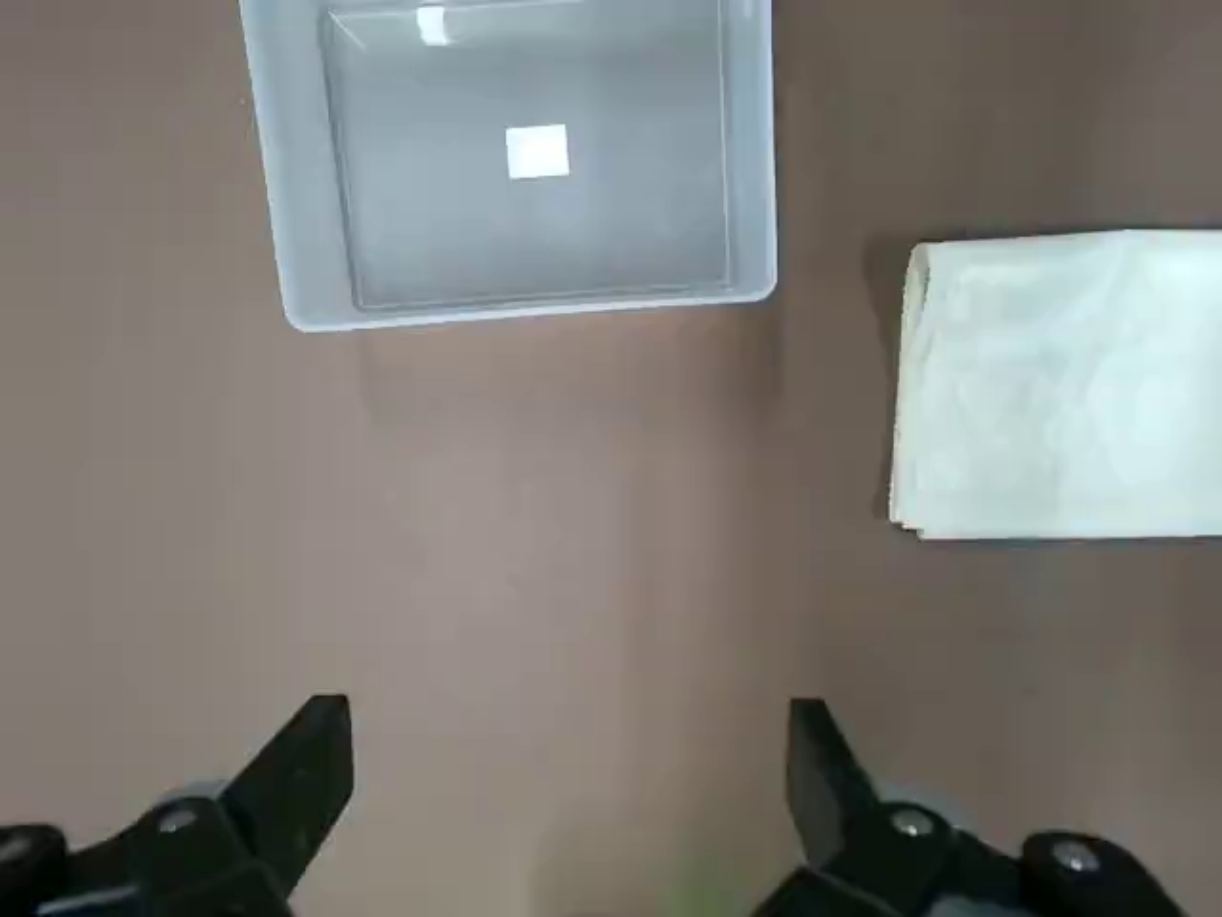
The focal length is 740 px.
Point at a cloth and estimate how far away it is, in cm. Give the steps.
Position in the image: (1058, 405)
Edge pixels: (1055, 237), (1055, 535)
Size in pixels = 535 - 237 = 298 px
Actual size ≈ 23.2 cm
Depth = focal length × actual size / size in pixels = 740 × 23.2 / 298 = 57.6 cm
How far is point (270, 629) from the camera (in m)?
0.63
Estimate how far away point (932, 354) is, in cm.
57.6
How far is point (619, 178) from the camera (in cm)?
56.7
